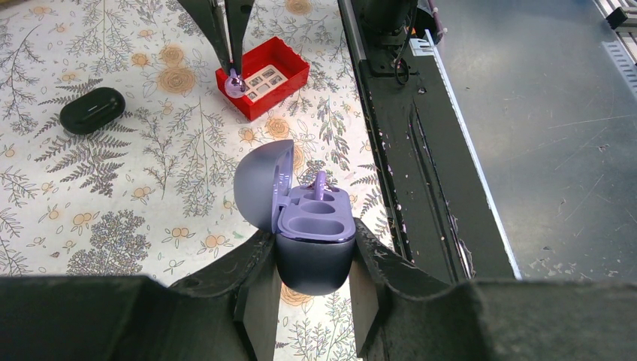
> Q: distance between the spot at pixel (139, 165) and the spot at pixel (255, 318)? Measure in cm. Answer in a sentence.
The vector from the spot at pixel (139, 165) to the spot at pixel (255, 318) has a length of 33.1 cm.
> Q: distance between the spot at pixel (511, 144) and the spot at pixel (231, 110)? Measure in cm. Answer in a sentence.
The vector from the spot at pixel (511, 144) to the spot at pixel (231, 110) has a length of 38.0 cm.
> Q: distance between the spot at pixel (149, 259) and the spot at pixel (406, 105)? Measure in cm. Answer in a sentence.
The vector from the spot at pixel (149, 259) to the spot at pixel (406, 105) has a length of 36.3 cm.
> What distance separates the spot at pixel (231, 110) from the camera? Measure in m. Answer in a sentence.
From where the picture was taken, the spot at pixel (231, 110) is about 0.399 m away.
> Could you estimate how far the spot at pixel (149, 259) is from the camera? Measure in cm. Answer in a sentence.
The distance from the camera to the spot at pixel (149, 259) is 31.8 cm.
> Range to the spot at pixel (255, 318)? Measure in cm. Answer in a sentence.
In this image, the depth of the spot at pixel (255, 318) is roughly 8.3 cm.
